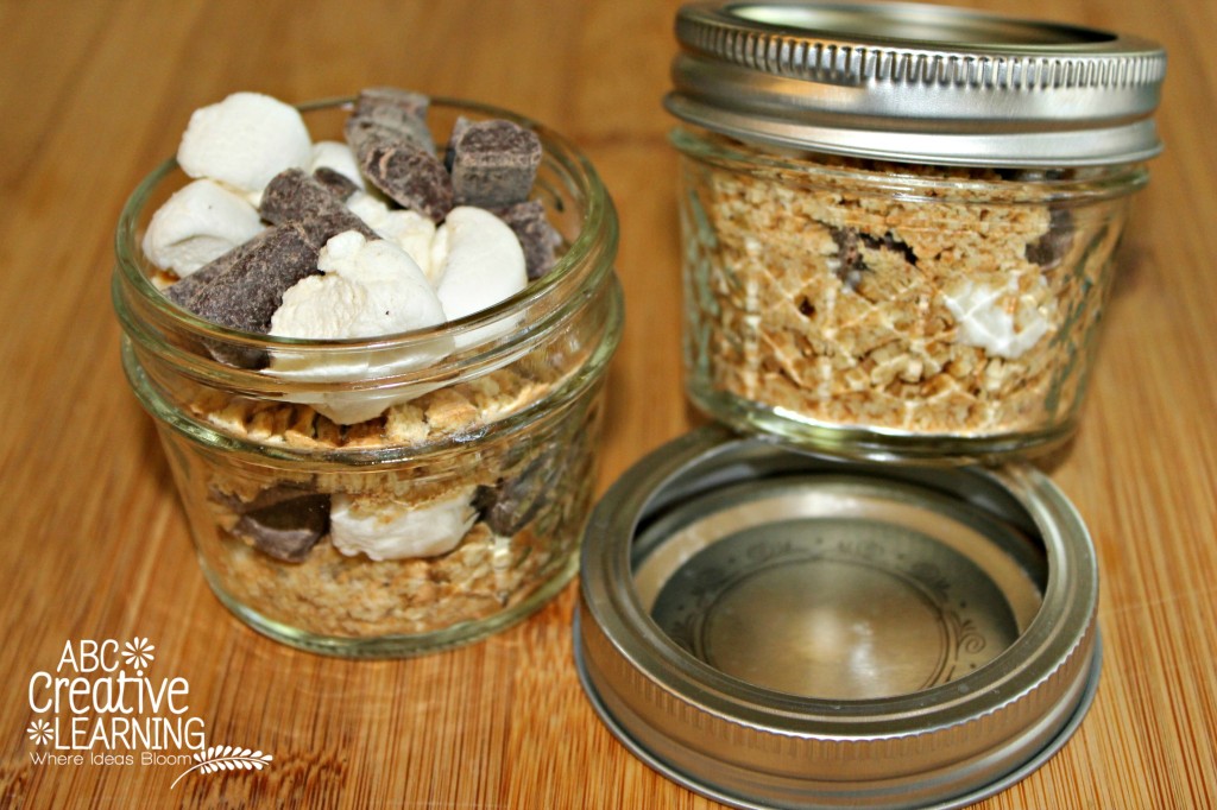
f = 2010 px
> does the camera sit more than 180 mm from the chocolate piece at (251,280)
Yes.
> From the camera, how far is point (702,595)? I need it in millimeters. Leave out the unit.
295
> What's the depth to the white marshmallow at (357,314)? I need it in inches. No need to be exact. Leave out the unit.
10
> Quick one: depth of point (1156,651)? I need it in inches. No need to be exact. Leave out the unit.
11
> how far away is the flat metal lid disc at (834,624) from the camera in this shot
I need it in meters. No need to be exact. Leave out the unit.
0.29
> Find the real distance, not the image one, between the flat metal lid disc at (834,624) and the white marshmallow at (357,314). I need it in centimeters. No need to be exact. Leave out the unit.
8
